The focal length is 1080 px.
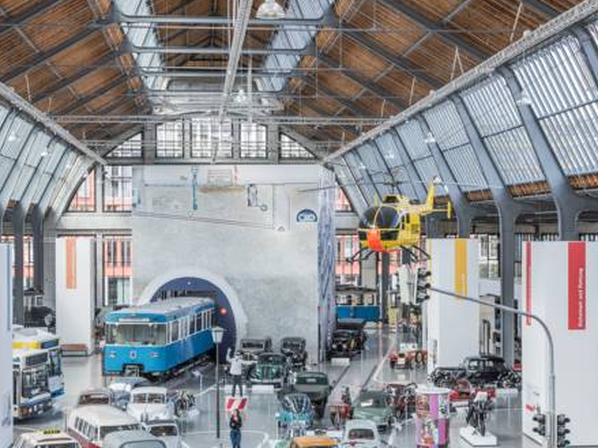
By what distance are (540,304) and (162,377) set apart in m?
17.3

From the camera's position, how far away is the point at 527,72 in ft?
110

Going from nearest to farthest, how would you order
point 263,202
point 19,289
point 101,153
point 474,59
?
1. point 474,59
2. point 263,202
3. point 19,289
4. point 101,153

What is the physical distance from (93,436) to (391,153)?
34.3 metres

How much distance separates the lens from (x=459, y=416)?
34.0 m

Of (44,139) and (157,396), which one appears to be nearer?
(157,396)

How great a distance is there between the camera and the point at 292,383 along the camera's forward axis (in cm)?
3443

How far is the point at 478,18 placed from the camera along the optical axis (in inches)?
1328

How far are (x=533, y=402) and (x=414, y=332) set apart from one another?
1213 inches

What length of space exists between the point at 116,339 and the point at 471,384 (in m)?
13.1

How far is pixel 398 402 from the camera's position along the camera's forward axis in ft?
109

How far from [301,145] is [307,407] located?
1806 inches

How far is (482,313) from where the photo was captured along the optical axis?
153 ft

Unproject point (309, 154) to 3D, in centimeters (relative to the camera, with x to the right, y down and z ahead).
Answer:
(76, -482, 7524)

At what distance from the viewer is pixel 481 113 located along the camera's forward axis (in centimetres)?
4000

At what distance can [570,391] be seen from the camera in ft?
92.7

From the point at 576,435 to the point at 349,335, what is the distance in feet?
79.8

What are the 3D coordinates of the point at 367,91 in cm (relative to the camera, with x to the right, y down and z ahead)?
(335, -648, 5324)

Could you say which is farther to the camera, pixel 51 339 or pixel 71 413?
pixel 51 339

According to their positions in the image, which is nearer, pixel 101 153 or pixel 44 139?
pixel 44 139

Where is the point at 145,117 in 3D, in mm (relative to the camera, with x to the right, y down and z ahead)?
(-7292, -5024, 51482)

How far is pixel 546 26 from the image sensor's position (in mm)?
26747

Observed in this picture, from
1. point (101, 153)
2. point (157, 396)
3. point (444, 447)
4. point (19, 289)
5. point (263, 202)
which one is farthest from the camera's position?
point (101, 153)
